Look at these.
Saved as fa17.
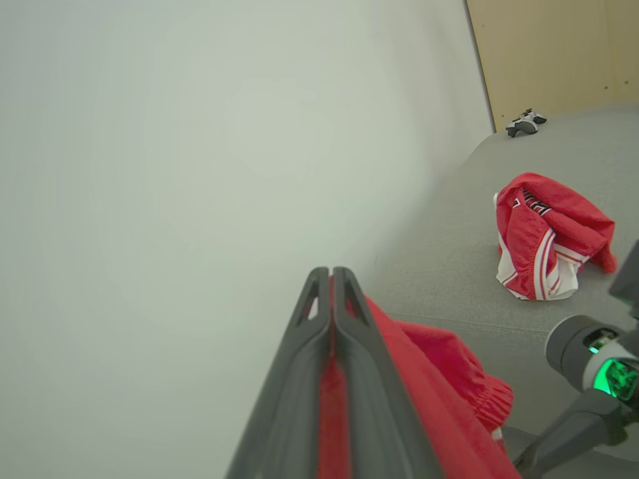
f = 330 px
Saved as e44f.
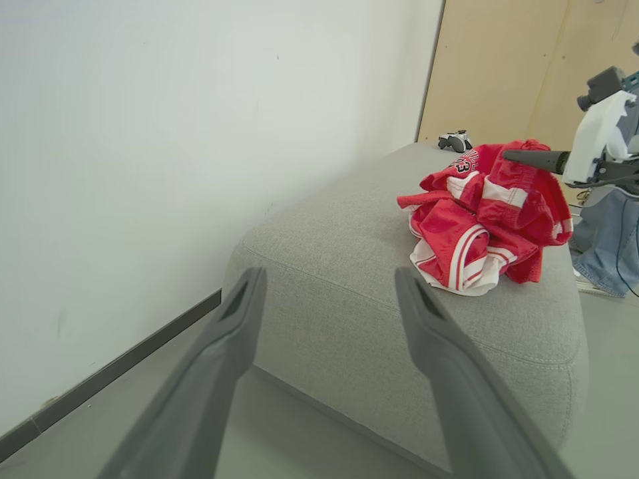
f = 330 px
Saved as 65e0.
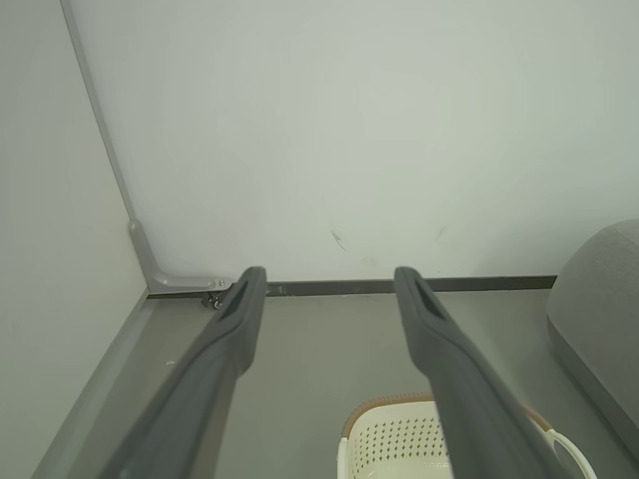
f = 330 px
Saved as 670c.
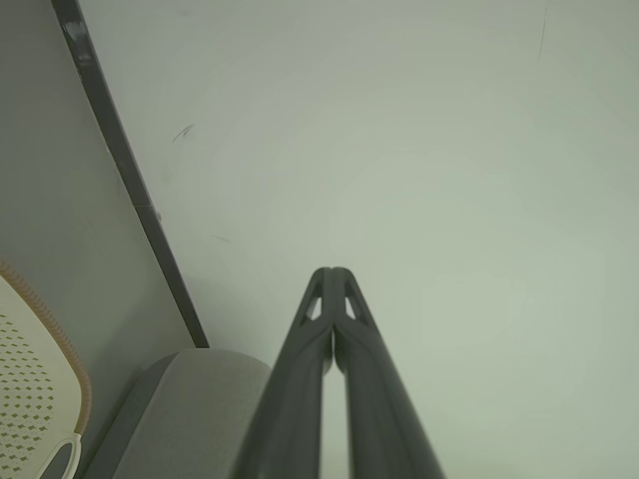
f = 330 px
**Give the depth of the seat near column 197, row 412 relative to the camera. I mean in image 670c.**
66.3 cm.

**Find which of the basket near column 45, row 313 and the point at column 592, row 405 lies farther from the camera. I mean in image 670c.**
The point at column 592, row 405.

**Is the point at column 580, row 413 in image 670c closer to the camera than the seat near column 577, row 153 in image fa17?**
Nope.

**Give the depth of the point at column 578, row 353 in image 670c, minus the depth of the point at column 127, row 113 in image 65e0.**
23.0 cm.

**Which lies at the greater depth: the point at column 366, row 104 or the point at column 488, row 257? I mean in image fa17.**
The point at column 366, row 104.

